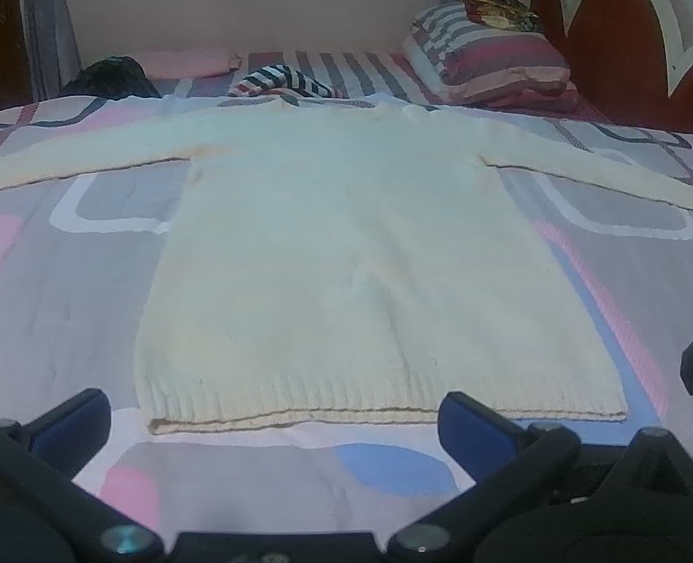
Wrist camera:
[INFO] sensor-to-cream knit long-sleeved sweater at <351, 257> distance: 0.437 m.
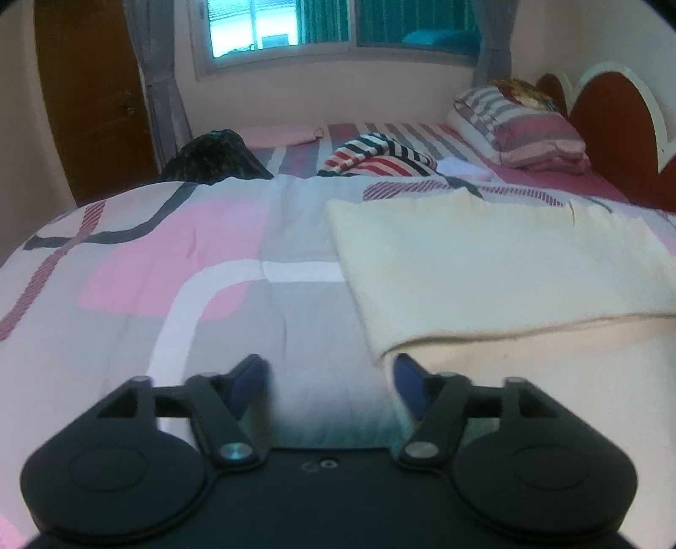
[INFO] sensor-to-cream cloth at <499, 270> distance: 0.204 m.
